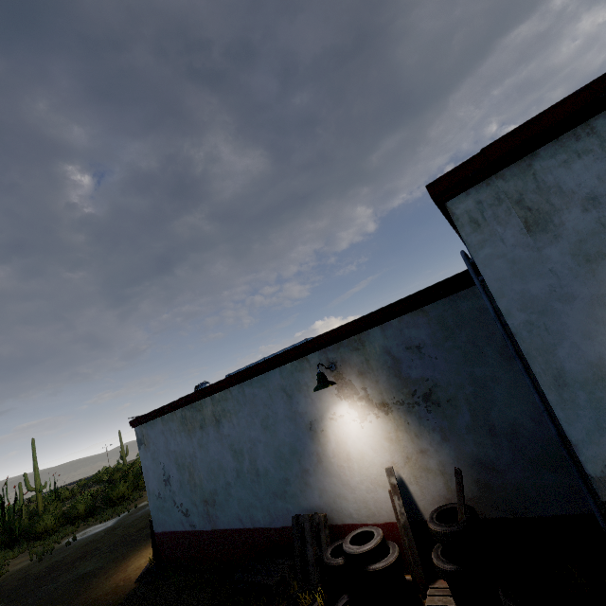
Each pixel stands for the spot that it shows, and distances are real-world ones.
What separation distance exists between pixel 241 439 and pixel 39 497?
50.1 m

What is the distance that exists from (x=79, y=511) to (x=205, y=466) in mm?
25169

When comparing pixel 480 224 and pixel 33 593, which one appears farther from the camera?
pixel 33 593

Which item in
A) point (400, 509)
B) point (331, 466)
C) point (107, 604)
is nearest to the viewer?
point (400, 509)

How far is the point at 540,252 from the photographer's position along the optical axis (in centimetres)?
285

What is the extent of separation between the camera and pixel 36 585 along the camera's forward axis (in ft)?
39.9

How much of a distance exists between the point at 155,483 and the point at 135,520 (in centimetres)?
1167

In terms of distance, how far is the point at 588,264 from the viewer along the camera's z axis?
8.72 ft

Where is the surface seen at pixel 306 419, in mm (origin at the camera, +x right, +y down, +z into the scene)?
(68, 2400, 6219)

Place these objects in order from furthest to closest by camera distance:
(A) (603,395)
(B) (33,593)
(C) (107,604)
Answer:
(B) (33,593)
(C) (107,604)
(A) (603,395)

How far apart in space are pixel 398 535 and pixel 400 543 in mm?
133

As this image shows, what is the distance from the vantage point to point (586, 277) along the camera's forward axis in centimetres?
266

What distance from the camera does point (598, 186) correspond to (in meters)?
2.63

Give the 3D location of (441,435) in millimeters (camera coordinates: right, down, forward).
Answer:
(2185, 2081, 4773)

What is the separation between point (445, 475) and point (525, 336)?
3005 mm

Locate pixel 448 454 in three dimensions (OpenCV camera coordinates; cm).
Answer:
(226, 237, 472)

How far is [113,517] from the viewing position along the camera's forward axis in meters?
21.5

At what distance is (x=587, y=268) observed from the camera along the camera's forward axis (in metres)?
2.66

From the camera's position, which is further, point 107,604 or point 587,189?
point 107,604

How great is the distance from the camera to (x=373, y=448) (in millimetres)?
5402

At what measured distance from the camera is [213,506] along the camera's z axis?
7.79m

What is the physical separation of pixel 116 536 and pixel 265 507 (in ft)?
45.6

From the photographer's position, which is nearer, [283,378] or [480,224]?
[480,224]
